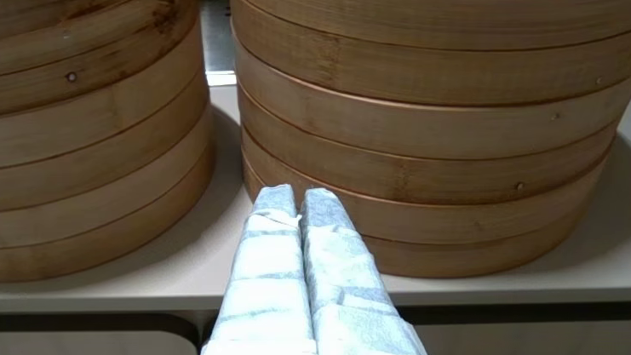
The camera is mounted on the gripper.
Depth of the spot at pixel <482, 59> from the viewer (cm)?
From the lens, the spot at pixel <482, 59> is about 27.3 centimetres away.

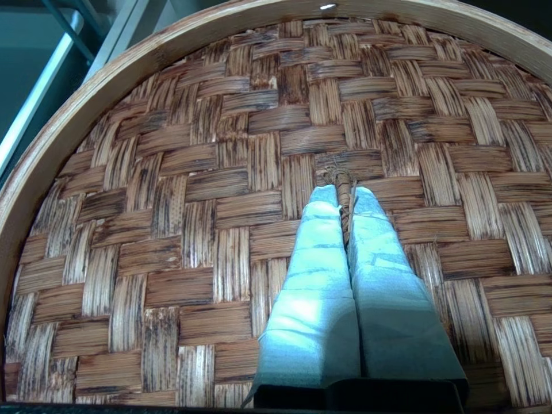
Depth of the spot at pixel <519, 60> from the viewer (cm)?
From the lens, the spot at pixel <519, 60> is about 16.0 centimetres away.

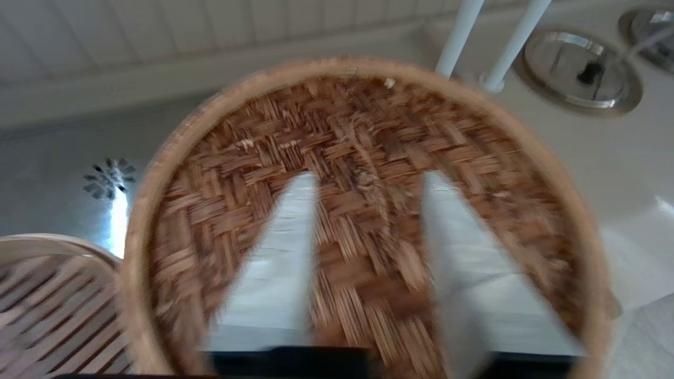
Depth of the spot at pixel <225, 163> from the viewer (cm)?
From the lens, the spot at pixel <225, 163> is about 22.2 centimetres away.

